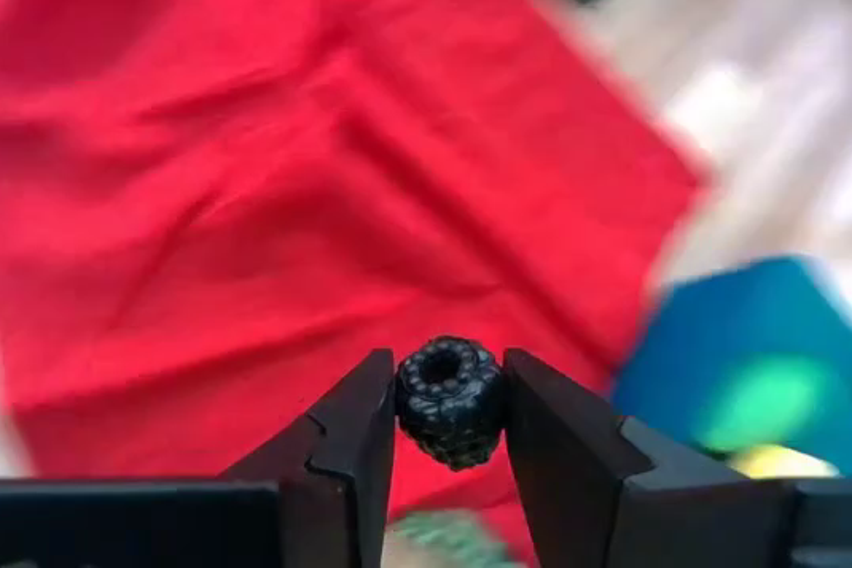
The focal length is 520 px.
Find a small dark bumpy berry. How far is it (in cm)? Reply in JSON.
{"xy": [449, 379], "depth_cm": 10.3}
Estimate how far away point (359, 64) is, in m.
0.249
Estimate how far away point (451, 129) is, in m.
0.264
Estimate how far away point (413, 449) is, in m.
0.245
